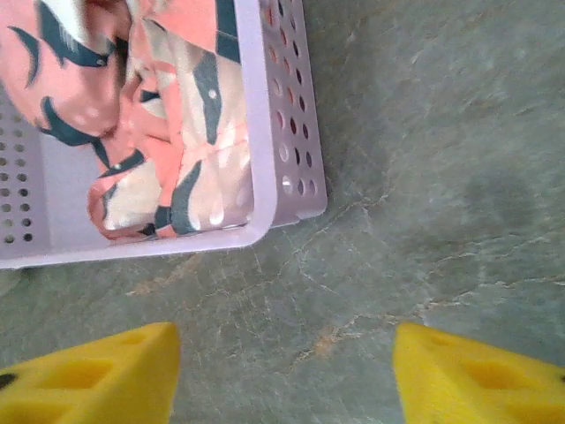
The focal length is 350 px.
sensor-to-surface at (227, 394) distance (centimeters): 24.4
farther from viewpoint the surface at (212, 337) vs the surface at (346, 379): surface at (212, 337)
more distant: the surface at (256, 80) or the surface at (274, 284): surface at (274, 284)
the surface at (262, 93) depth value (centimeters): 12.8
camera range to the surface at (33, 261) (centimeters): 21.1
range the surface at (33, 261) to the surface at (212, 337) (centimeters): 12.5
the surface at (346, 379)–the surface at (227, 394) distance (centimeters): 9.5
